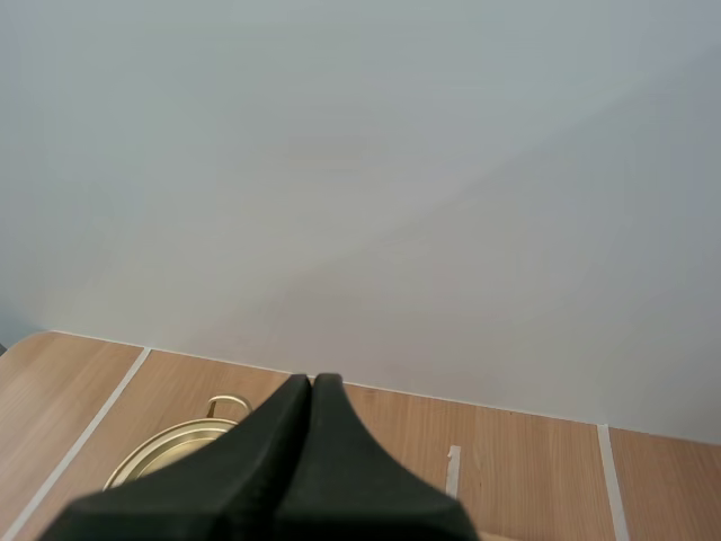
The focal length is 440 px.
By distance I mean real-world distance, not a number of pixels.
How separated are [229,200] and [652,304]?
1.296 feet

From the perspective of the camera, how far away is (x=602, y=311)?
39.6 centimetres

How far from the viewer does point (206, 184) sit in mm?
410

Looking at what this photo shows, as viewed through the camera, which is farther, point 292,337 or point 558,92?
point 292,337

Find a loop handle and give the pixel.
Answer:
(229, 405)

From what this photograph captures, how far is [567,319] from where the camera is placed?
41.2 centimetres

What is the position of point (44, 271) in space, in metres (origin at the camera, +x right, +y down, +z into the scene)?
(-0.425, -0.005, 0.576)

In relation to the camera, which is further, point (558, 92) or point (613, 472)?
point (613, 472)

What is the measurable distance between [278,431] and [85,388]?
0.65 m

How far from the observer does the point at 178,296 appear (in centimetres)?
54.1

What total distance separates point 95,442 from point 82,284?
203mm

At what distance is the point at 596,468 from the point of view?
467 millimetres

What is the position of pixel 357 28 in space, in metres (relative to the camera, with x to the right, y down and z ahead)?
(-0.004, -0.164, 0.288)

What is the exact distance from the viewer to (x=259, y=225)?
429 millimetres

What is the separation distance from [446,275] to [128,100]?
0.32m

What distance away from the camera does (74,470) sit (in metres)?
0.51

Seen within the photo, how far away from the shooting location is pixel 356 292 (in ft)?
1.50

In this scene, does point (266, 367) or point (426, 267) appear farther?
point (266, 367)
